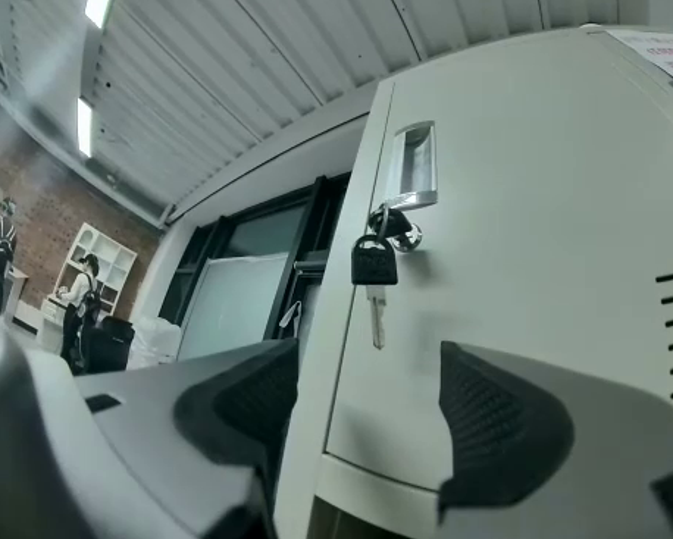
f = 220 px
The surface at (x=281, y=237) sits 1826 mm from the camera.
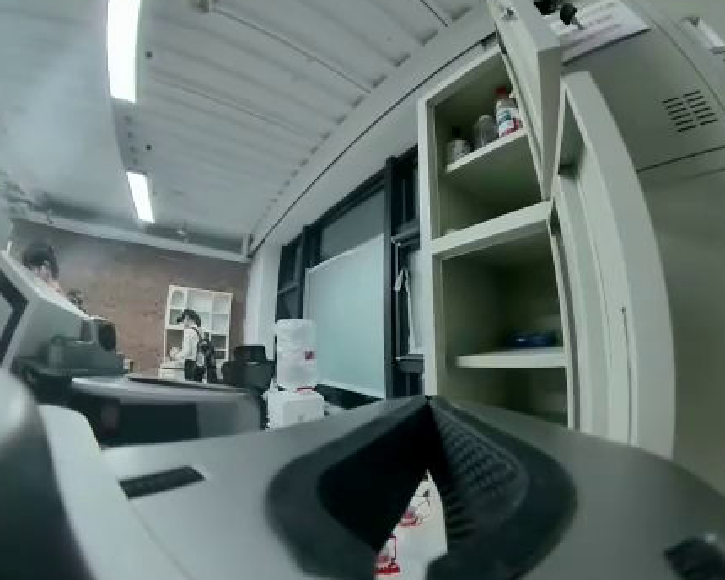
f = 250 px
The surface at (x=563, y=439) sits 53 mm from the camera.
